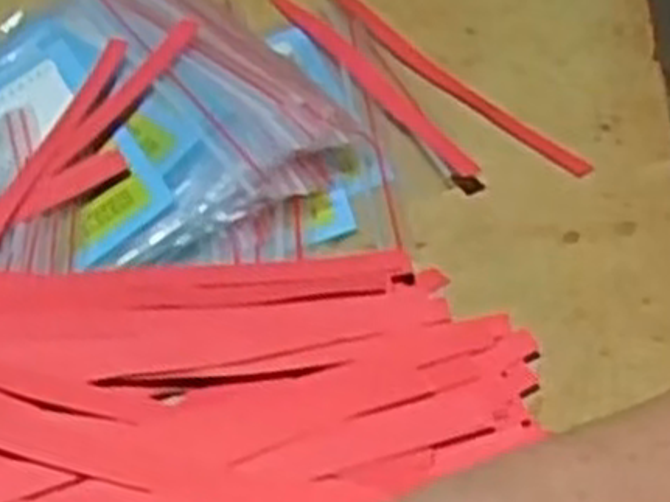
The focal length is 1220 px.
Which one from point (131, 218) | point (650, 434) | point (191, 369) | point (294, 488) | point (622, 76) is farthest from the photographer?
point (622, 76)

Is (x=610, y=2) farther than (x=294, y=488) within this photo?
Yes

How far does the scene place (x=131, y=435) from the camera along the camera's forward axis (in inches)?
15.94

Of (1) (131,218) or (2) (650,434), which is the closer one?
(2) (650,434)

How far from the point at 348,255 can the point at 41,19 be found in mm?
207

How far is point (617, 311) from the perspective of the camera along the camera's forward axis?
43.7 centimetres

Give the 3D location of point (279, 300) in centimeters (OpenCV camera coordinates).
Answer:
(-2.1, 1.8, 45.2)

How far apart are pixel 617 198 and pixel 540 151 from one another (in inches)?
1.92

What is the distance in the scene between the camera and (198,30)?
53.7 cm

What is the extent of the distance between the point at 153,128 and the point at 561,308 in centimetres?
18.7

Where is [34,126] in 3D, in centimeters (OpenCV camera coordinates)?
(-12.8, -5.3, 53.0)

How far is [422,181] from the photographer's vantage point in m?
0.51

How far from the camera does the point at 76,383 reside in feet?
1.40

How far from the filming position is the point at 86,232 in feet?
1.59

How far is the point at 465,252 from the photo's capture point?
1.563 feet

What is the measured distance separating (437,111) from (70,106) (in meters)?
0.16

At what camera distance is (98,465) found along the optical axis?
0.40 m

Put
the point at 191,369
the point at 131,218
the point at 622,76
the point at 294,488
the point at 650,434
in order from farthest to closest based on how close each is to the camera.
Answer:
1. the point at 622,76
2. the point at 131,218
3. the point at 191,369
4. the point at 294,488
5. the point at 650,434

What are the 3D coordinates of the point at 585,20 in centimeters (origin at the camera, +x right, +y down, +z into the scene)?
(12.0, -11.0, 57.8)

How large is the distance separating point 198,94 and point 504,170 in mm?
131

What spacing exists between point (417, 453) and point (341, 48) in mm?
246

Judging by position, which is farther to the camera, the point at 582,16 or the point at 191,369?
the point at 582,16

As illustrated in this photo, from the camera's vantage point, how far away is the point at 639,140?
1.648 feet
